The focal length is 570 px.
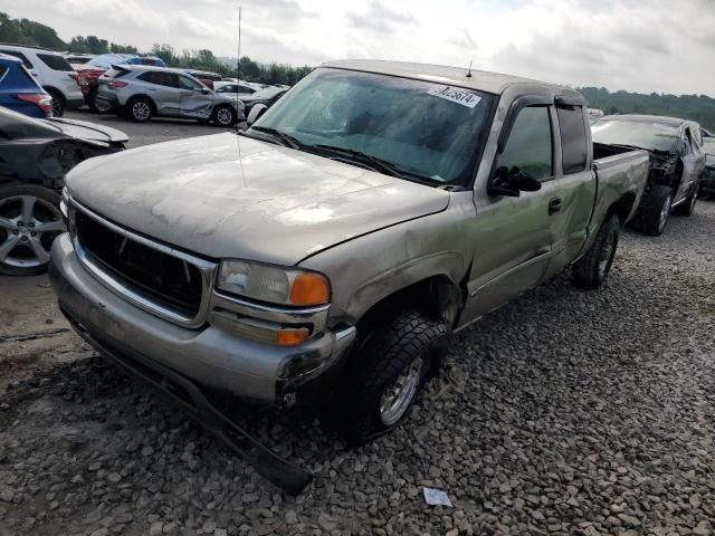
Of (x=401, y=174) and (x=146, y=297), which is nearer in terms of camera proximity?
(x=146, y=297)

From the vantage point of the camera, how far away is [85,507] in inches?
93.5

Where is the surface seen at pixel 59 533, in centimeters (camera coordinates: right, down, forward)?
(-118, 105, 224)

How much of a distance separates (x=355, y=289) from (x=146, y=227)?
916 millimetres

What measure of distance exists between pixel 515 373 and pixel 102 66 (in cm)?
2196

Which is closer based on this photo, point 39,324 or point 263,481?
point 263,481

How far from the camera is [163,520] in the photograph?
2.36m

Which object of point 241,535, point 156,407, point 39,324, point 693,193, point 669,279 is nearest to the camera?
point 241,535

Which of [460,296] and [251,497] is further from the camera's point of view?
[460,296]

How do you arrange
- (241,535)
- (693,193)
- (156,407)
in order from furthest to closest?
1. (693,193)
2. (156,407)
3. (241,535)

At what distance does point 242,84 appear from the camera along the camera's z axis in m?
25.0

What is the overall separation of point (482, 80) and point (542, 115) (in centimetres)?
56

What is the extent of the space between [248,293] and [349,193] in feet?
2.60

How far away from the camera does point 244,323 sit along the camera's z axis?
2.21 m

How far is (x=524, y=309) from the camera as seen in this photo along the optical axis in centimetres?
517

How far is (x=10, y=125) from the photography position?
4.46 metres

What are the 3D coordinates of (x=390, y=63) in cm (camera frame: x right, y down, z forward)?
(23, -144, 398)

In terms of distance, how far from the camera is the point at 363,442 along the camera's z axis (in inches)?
112

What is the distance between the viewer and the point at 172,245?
230 cm

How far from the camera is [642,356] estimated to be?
4496mm

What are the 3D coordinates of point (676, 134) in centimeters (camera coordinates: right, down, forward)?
(531, -222, 941)

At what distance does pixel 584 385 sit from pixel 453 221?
1.87m

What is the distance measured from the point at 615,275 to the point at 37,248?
5.92 metres
